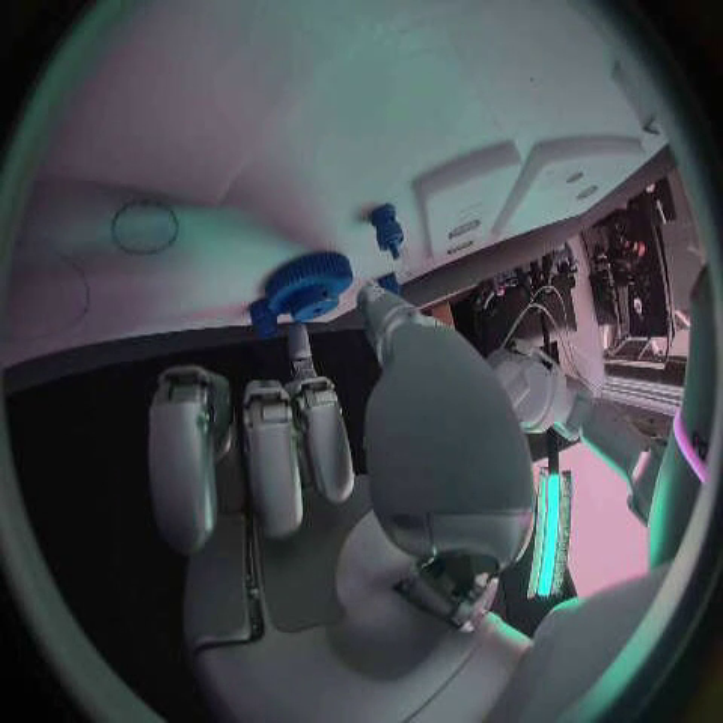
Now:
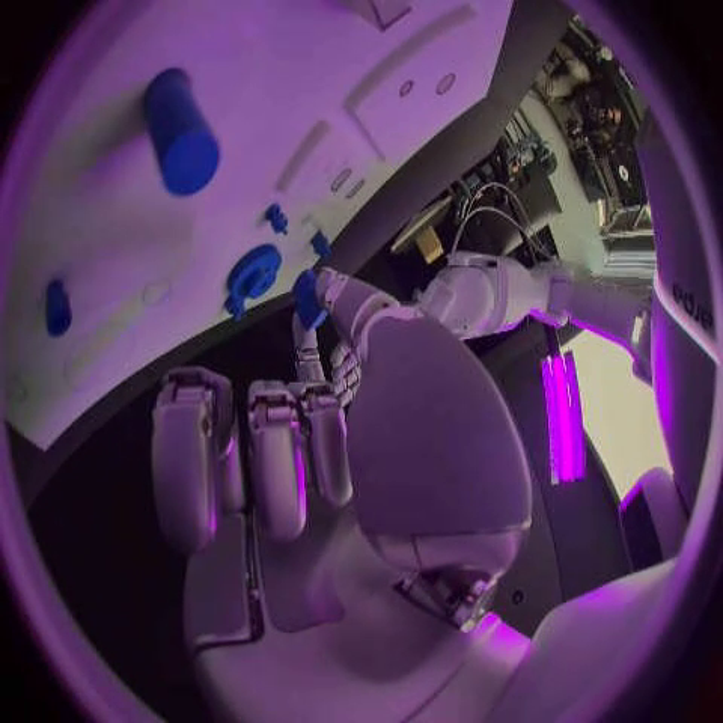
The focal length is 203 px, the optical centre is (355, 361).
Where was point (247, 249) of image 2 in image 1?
[319, 248]
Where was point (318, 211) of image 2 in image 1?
[416, 251]
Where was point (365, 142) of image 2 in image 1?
[507, 204]
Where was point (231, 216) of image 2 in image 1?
[339, 175]
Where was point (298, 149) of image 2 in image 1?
[470, 157]
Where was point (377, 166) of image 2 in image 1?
[487, 234]
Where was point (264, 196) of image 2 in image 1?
[393, 185]
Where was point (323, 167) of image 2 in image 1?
[468, 203]
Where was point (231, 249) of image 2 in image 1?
[301, 233]
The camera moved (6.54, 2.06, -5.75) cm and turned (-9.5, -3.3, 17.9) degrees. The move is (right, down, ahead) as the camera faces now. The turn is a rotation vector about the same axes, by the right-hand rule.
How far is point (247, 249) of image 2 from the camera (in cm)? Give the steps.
Match in image 1: (319, 248)
Lens distortion: too large to triangulate
Depth by eye ≈ 15.7 cm
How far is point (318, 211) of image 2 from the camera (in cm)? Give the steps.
Match in image 1: (416, 251)
Lens distortion: too large to triangulate
Depth by eye ≈ 19.3 cm
